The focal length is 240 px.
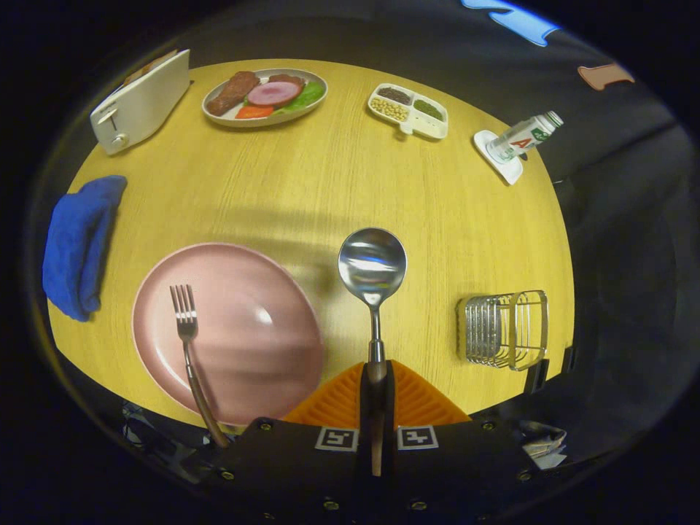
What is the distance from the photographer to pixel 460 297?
0.998 ft

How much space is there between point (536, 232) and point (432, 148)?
304 millimetres

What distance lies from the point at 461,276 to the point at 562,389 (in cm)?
101.6

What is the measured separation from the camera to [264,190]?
0.270 meters

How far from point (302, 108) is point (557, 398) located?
1.426 metres

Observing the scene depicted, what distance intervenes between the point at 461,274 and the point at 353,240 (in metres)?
0.232

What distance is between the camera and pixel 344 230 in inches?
11.14

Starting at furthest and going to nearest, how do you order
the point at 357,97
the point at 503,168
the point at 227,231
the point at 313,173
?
the point at 503,168, the point at 357,97, the point at 313,173, the point at 227,231

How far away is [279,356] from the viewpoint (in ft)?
0.715

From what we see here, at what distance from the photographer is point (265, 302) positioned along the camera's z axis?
0.228 meters

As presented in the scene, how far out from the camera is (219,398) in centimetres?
18.6

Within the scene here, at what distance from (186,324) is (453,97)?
81.3 centimetres

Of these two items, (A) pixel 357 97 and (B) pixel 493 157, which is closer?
(A) pixel 357 97

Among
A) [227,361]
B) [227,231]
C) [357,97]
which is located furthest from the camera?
[357,97]

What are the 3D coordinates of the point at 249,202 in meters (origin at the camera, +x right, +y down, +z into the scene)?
(-0.122, -0.082, 0.262)

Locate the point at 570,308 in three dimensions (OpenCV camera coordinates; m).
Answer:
(0.556, 0.131, 0.405)

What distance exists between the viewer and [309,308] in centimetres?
21.5

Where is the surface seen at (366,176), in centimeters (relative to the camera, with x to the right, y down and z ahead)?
(2.0, -13.7, 31.3)

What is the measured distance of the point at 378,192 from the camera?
1.015ft

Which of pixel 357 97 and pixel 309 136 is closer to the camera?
pixel 309 136

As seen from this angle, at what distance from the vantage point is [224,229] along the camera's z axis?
246 millimetres

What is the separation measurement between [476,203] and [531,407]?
123.1 centimetres

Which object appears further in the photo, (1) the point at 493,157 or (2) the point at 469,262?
(1) the point at 493,157
